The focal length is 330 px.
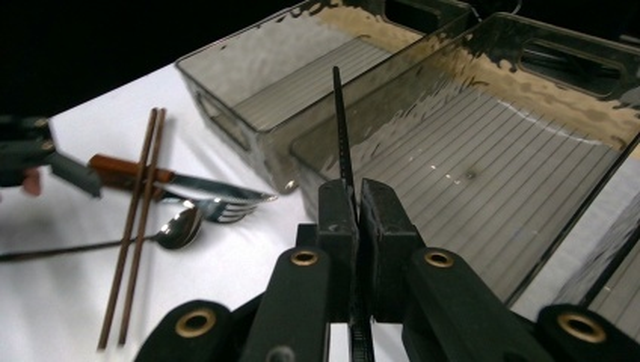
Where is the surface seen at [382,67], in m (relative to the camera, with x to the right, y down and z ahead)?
(0.053, -0.096, 0.276)

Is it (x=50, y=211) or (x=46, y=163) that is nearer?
(x=46, y=163)

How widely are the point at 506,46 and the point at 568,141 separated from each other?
0.109 m

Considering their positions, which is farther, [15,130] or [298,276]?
[15,130]

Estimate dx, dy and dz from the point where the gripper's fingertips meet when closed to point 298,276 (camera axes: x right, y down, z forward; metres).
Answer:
(-0.013, 0.012, -0.050)

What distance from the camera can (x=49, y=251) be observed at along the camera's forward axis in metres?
0.280

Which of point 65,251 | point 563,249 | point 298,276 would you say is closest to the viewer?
point 298,276

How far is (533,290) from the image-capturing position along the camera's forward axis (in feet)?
0.705

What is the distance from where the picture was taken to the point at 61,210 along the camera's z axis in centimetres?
31.0

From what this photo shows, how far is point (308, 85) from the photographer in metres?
0.391

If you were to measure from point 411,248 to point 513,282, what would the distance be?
7.62 inches

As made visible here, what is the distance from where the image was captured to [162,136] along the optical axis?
36.4 centimetres

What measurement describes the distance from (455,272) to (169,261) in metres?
0.251

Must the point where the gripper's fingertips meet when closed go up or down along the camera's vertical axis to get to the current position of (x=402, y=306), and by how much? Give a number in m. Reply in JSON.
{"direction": "down", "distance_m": 0.022}

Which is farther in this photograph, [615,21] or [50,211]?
[615,21]

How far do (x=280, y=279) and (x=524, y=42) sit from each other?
13.89 inches

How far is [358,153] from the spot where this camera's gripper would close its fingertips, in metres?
0.179

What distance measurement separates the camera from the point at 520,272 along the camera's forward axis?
225 millimetres

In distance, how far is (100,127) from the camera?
387 millimetres

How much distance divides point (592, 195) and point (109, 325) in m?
0.371

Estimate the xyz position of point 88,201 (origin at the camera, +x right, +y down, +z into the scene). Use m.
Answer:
(-0.223, 0.020, 0.313)

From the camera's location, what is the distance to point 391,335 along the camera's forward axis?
209mm

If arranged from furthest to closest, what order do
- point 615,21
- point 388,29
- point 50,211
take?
1. point 615,21
2. point 388,29
3. point 50,211

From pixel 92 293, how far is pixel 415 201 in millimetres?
265

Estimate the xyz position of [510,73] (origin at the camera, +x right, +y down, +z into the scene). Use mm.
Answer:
(194, -110, 331)

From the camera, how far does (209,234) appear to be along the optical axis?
27.4cm

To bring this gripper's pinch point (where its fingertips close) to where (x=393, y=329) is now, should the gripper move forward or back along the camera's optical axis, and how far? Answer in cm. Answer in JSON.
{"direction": "forward", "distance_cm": 9.9}
